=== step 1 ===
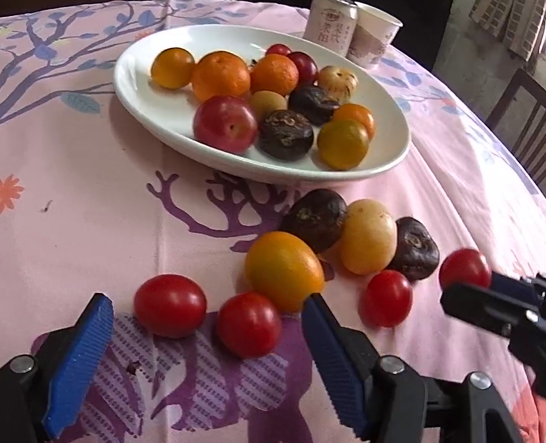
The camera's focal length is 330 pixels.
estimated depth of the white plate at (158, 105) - 23.8 cm
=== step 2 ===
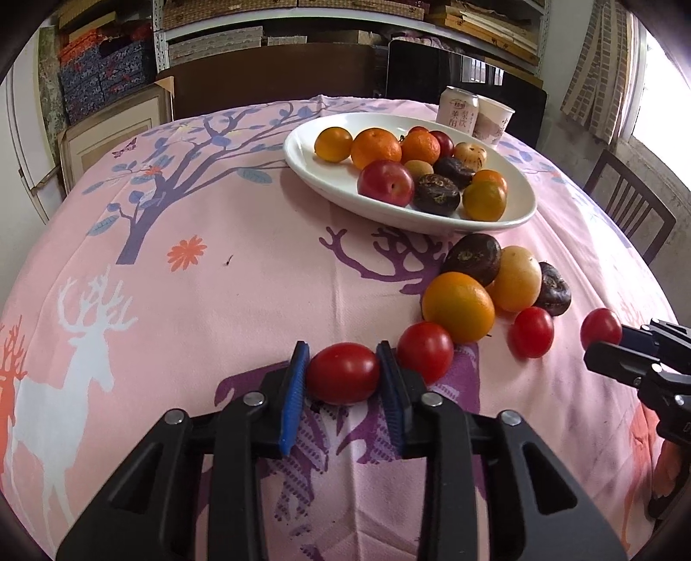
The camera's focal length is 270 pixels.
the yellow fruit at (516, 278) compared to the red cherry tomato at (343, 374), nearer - The red cherry tomato
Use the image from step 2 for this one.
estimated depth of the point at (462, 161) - 24.9 cm
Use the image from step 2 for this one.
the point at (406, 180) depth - 17.2 cm
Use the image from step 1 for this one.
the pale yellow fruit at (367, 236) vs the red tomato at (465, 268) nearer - The red tomato
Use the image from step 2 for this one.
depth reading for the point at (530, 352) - 12.4 cm
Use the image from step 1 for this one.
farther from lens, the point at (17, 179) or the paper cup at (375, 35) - The paper cup at (375, 35)
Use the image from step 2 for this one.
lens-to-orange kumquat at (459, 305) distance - 11.8 cm
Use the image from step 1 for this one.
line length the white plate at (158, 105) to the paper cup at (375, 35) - 32.1 cm
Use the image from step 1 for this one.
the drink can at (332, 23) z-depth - 36.2 cm
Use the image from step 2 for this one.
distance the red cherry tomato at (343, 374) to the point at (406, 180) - 13.8 cm
